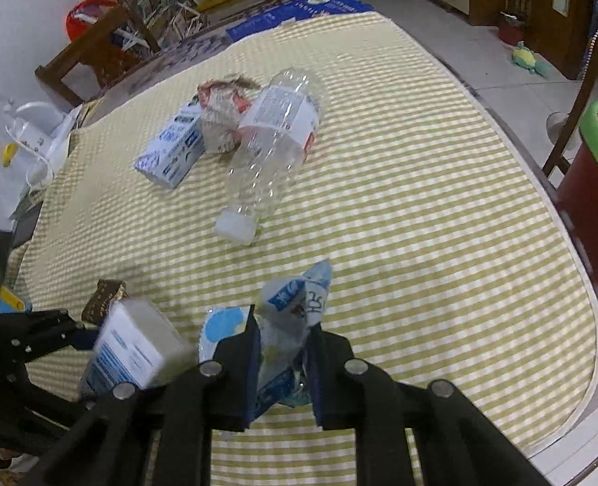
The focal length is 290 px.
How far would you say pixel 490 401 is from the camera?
13.7 cm

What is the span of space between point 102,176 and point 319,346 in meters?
0.421

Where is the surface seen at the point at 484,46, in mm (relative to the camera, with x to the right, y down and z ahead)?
(1366, -1399, 1365)

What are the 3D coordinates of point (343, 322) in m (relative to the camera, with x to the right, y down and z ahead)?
(0.031, 0.054, 0.190)

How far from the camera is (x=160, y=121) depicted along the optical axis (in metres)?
0.368

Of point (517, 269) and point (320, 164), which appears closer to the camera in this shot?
point (517, 269)

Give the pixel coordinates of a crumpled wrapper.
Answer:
(290,322)

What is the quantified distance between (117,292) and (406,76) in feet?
1.247

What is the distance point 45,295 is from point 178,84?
15.99 inches

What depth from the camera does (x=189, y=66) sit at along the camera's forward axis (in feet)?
1.461

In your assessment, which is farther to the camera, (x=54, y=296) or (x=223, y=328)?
(x=54, y=296)

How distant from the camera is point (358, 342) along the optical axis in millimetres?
182

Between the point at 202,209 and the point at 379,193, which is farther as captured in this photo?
the point at 202,209

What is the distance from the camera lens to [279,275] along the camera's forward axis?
217 millimetres

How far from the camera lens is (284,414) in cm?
17.0

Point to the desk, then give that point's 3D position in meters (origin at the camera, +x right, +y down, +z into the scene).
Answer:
(425, 229), at (0.096, -0.010, 0.202)

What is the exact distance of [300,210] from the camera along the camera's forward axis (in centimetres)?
23.6

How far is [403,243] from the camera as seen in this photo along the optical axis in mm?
202

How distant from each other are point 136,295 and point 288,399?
201 mm
